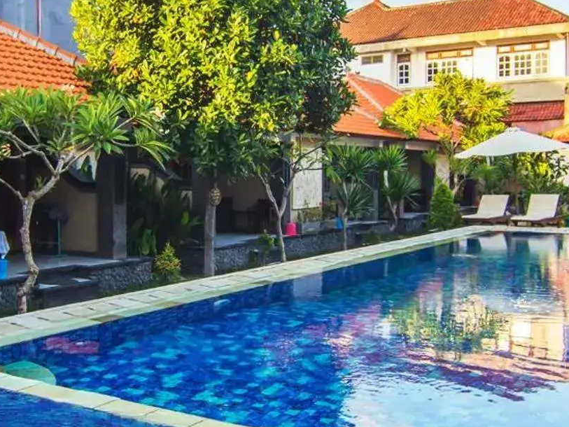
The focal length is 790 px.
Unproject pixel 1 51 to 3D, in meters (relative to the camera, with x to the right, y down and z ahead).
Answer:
(-5.13, -2.94, 13.93)

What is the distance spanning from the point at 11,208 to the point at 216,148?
5182 millimetres

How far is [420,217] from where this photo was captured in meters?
26.1

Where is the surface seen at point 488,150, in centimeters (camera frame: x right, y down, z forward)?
(561, -177, 2263)

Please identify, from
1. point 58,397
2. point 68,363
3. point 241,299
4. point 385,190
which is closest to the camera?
point 58,397

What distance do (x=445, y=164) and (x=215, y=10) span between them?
19028mm

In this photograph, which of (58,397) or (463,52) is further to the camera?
(463,52)

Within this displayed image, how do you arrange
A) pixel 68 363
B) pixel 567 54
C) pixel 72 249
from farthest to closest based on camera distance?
pixel 567 54
pixel 72 249
pixel 68 363

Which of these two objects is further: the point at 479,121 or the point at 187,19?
the point at 479,121

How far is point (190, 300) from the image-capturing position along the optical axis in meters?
11.2

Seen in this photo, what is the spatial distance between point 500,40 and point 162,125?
29.1 metres

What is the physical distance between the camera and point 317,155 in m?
20.9

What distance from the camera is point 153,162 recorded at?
17.2 metres

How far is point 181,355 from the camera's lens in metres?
9.02

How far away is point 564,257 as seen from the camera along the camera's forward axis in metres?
18.6

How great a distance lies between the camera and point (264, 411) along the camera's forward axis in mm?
7236

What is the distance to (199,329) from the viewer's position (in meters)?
10.3

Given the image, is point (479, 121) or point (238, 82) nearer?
point (238, 82)

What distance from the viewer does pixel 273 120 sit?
43.6 ft

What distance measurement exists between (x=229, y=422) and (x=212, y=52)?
294 inches

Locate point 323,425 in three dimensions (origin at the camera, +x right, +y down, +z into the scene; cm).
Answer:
(32, 183, 699)

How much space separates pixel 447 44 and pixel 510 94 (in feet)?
41.3

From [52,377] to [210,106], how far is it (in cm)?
629
